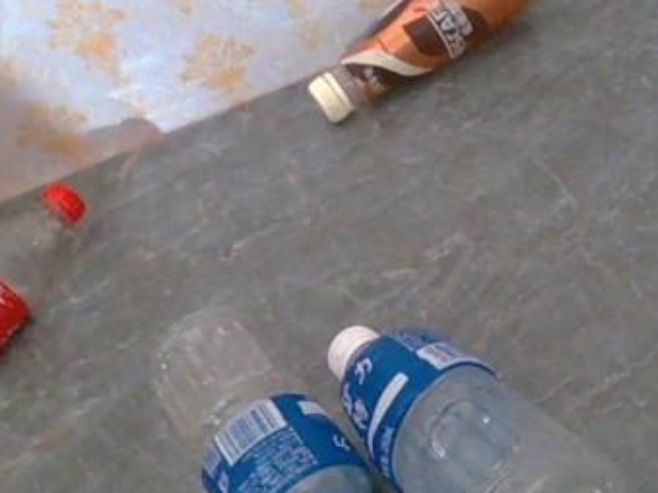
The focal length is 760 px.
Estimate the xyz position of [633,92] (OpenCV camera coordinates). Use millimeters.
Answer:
(185, -93, 462)

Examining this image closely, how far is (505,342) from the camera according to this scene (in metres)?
0.378

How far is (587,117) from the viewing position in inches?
18.16

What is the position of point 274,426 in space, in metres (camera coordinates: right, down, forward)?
(-0.023, 0.076, 0.317)

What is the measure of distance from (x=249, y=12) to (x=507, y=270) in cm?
28.0

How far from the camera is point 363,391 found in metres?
0.320

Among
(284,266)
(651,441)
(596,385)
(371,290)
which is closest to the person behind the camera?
(651,441)

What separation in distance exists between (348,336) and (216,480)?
3.86 inches

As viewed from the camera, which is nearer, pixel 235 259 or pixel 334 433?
pixel 334 433

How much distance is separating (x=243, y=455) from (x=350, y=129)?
0.282 m

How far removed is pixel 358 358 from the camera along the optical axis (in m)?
0.336

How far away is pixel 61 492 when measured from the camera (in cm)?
41.3

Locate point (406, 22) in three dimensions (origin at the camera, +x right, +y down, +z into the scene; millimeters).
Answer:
(51, -146, 508)

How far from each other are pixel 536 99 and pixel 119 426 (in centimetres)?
32.4

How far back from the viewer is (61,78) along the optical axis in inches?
22.59

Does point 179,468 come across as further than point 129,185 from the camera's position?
No

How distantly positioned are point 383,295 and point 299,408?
0.375ft

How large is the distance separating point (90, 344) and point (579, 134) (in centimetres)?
32.9

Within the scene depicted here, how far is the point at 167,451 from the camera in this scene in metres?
0.407

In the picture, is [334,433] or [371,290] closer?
[334,433]

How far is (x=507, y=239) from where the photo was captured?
42.1cm

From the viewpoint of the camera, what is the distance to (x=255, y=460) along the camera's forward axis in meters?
0.308

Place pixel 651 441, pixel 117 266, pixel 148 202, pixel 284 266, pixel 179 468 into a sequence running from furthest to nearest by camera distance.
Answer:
pixel 148 202
pixel 117 266
pixel 284 266
pixel 179 468
pixel 651 441
